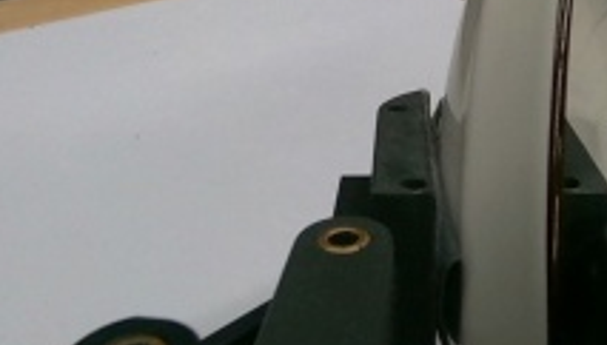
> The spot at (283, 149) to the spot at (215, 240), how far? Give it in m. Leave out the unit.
0.070
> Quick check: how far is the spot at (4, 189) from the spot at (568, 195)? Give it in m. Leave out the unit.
0.302
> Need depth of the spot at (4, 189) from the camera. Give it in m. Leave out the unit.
0.323
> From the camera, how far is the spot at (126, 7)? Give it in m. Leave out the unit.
0.471
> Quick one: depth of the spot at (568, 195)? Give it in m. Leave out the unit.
0.078
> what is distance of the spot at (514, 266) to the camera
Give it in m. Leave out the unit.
0.072
